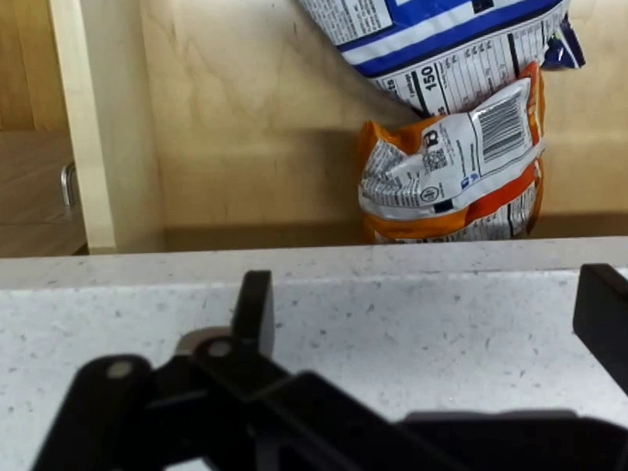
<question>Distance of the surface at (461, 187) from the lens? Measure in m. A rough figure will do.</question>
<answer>0.28 m or so.</answer>
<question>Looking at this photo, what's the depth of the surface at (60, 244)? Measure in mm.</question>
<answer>Looks like 359 mm.</answer>
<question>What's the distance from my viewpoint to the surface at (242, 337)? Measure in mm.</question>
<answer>Estimated at 118 mm.</answer>
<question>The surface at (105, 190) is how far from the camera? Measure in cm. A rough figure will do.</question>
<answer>Approximately 26 cm.</answer>
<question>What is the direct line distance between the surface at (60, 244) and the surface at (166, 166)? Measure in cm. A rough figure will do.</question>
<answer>Estimated: 8 cm.</answer>
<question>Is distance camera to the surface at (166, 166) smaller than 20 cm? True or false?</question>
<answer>false</answer>
